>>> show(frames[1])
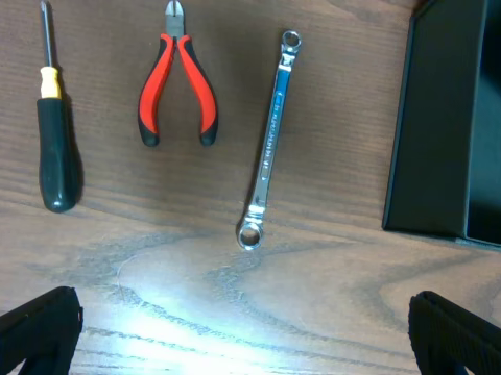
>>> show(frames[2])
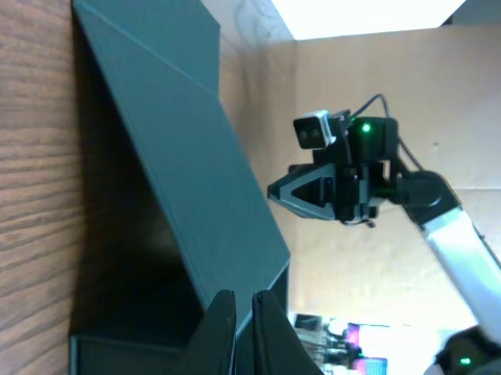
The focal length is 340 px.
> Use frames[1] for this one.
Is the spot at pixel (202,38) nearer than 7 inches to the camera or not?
no
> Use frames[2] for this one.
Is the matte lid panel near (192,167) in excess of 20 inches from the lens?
no
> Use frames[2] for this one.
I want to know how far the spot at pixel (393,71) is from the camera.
Measured from the camera, the spot at pixel (393,71) is 35 inches away.
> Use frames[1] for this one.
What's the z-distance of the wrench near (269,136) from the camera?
The distance between the lens and the wrench near (269,136) is 10 inches.
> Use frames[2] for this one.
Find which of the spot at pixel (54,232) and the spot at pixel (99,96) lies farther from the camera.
Looking at the spot at pixel (54,232) and the spot at pixel (99,96), the one further back is the spot at pixel (99,96).
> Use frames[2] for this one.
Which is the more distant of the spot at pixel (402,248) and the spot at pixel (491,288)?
Between the spot at pixel (402,248) and the spot at pixel (491,288), the greater distance from the camera belongs to the spot at pixel (402,248).
